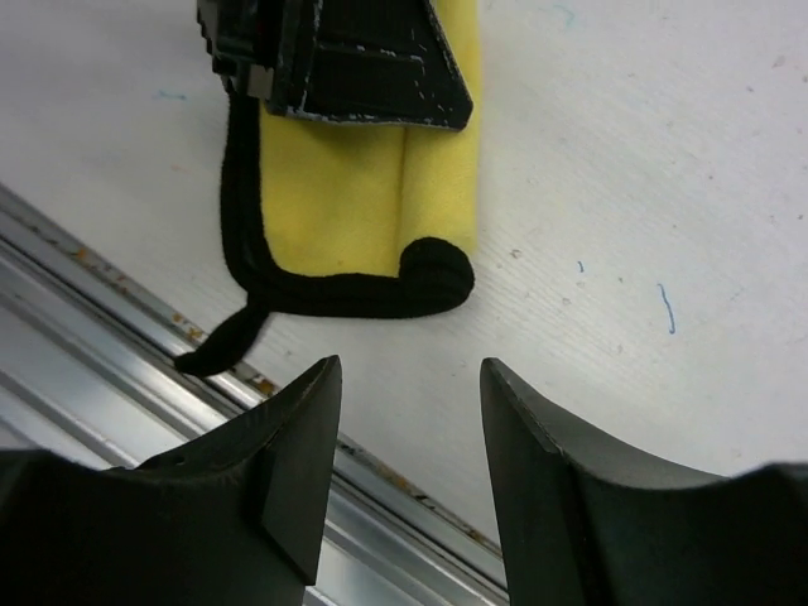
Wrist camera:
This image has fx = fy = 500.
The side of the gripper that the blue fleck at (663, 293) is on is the right.
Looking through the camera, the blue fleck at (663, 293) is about 23.0 cm away.
